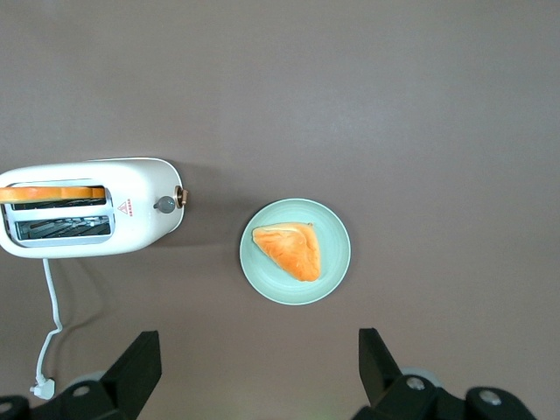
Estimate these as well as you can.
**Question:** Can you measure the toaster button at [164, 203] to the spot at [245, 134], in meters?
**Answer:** Roughly 0.206 meters.

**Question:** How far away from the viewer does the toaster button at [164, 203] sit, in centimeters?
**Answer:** Roughly 46.6 centimeters.

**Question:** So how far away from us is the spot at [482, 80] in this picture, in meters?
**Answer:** Roughly 0.590 meters.

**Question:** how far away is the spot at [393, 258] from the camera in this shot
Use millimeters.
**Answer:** Roughly 640 millimeters.

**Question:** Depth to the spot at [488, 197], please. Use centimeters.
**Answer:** Roughly 62.4 centimeters.

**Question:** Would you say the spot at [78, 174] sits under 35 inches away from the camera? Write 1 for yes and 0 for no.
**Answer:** 1

